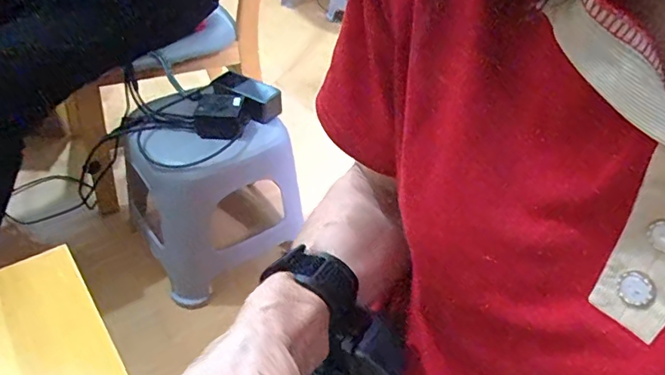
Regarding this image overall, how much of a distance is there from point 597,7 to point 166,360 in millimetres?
924

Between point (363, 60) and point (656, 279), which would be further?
point (363, 60)

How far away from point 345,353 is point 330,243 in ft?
0.227

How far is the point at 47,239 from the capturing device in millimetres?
1072

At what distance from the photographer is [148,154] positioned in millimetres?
811

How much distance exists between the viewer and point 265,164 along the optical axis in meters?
0.880

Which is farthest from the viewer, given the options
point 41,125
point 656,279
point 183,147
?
point 41,125

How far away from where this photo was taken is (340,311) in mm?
308

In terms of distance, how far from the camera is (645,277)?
183 millimetres

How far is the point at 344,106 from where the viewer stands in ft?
1.076

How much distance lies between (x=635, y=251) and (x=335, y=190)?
0.219 meters

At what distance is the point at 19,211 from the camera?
105.8 cm

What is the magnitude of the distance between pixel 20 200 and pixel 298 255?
1007mm

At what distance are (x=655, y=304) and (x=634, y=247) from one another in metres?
0.022

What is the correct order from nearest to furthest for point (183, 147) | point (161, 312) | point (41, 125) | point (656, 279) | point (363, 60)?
1. point (656, 279)
2. point (363, 60)
3. point (183, 147)
4. point (161, 312)
5. point (41, 125)

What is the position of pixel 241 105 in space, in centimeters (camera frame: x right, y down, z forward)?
(-16.2, -14.5, 87.0)

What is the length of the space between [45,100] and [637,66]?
1.209m

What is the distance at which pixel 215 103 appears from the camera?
885 millimetres

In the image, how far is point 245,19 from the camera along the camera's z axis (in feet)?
3.429

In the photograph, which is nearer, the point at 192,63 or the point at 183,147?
the point at 183,147

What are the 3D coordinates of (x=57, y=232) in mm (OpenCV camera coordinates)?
(-599, 98, 1073)

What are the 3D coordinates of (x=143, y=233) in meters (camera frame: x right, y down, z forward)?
(-0.383, 0.093, 0.997)

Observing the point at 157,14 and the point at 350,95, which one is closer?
the point at 350,95
